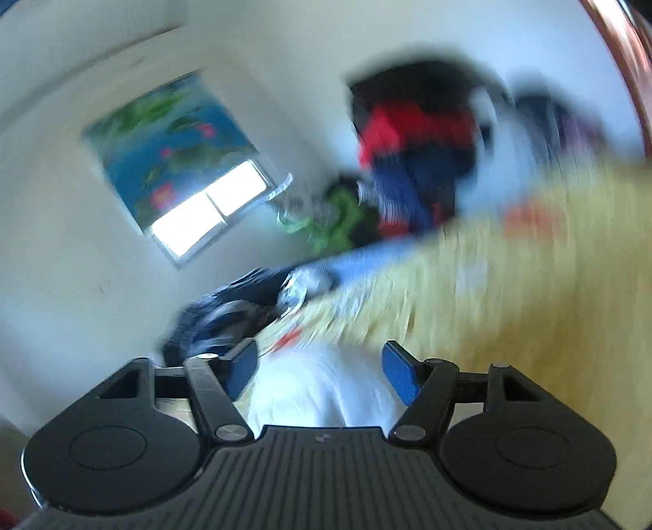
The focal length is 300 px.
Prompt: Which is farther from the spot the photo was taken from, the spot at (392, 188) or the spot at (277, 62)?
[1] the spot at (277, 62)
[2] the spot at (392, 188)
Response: 1

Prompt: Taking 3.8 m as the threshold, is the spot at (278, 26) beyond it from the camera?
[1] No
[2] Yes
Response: 1

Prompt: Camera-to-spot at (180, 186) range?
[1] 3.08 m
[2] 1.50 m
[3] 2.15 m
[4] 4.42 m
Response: 3

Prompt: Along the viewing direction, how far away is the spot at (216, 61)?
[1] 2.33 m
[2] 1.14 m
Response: 1

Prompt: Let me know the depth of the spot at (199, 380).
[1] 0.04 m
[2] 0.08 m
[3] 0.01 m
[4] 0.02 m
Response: 2

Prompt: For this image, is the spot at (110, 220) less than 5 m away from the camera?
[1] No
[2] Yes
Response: 2

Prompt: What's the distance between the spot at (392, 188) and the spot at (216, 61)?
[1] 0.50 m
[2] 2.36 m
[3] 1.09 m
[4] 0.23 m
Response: 2

